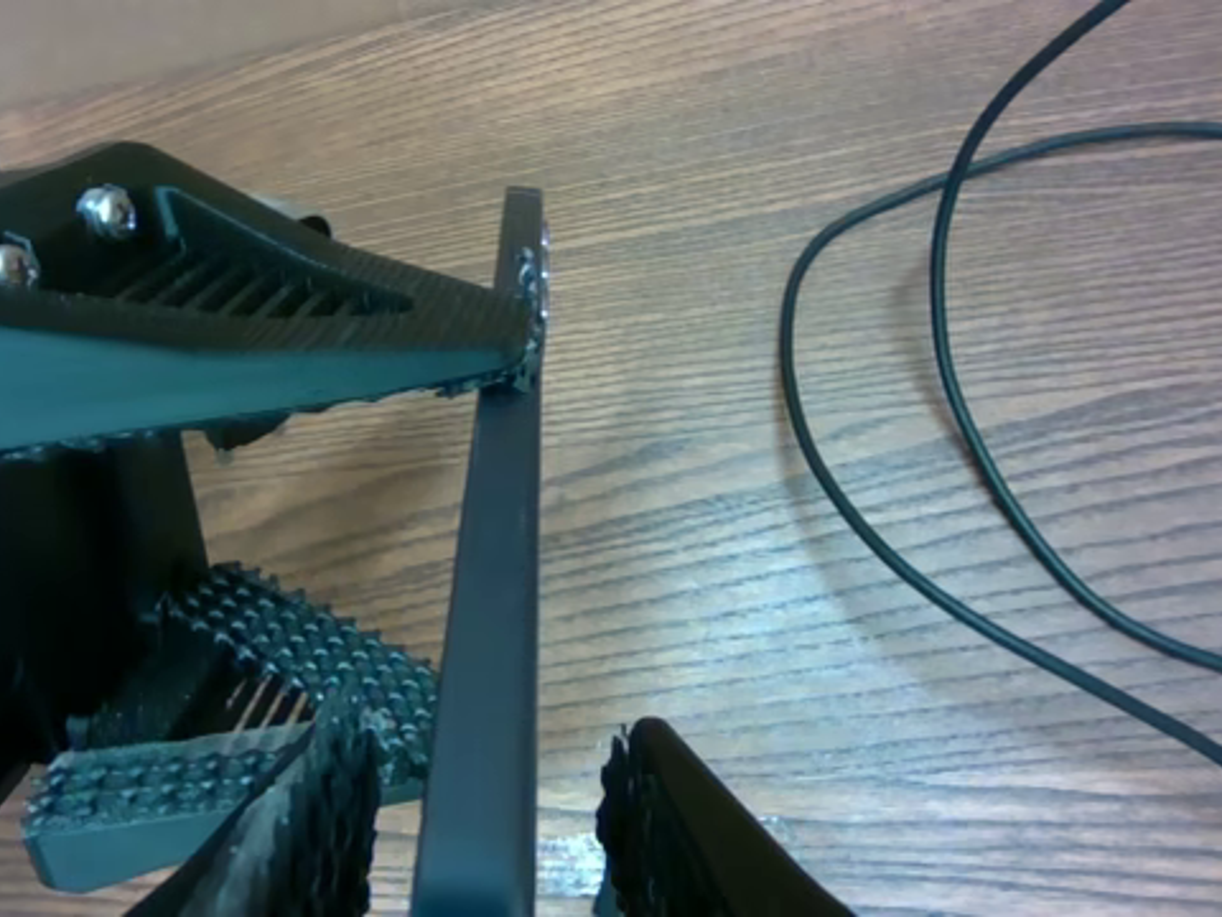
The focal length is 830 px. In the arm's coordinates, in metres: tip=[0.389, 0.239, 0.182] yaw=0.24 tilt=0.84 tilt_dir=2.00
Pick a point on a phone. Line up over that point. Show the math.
Phone: pixel (487, 561)
Spot straight below the gripper: (509, 759)
Gap right in the image ≈ 0.001 m
Gap up in the image ≈ 0.018 m
Image right, in the arm's axes = (cos(yaw), sin(yaw)) = (cos(0.24), sin(0.24)) = (0.971, 0.238)
Image up, in the arm's axes = (-sin(yaw), cos(yaw)) = (-0.238, 0.971)
Move = gap right × image right + gap up × image up = 0.001 × (0.971, 0.238) + 0.018 × (-0.238, 0.971) = (-0.003, 0.018) m
Target = tip + move = (0.389, 0.239) + (-0.003, 0.018) = (0.386, 0.257) m
Length of the move = √((-0.003)² + 0.018²) = 0.018 m
Lined up before the move (within 0.02 m)? 0.018 < 0.02, so yes
